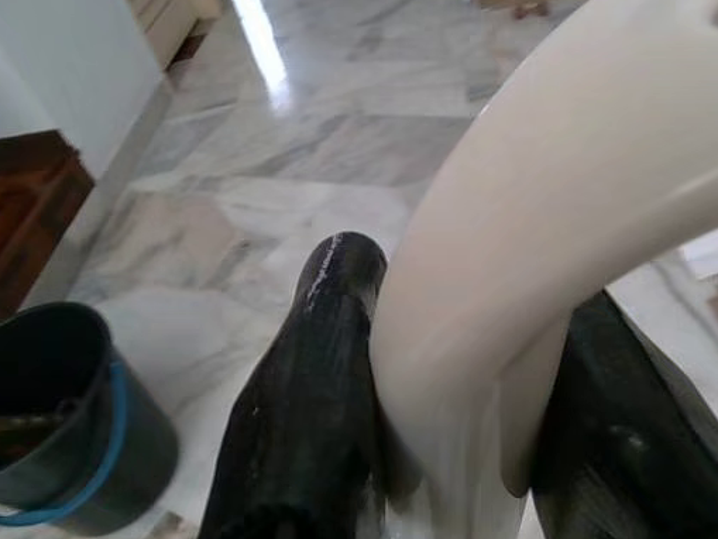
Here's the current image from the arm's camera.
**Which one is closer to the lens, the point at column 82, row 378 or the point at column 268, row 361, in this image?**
the point at column 268, row 361

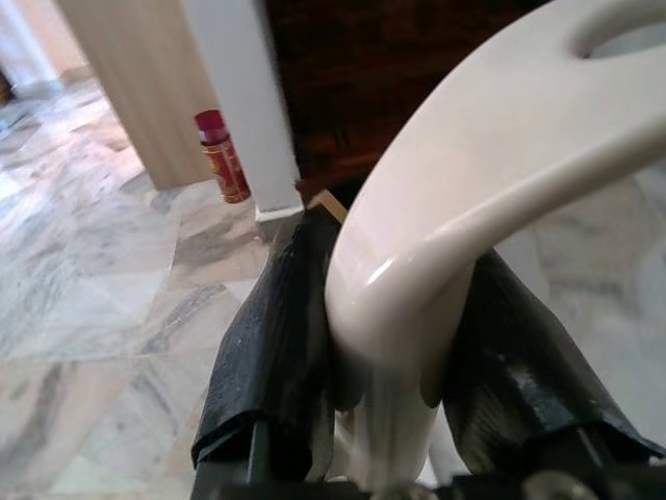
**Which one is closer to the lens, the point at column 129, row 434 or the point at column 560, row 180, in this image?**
the point at column 560, row 180

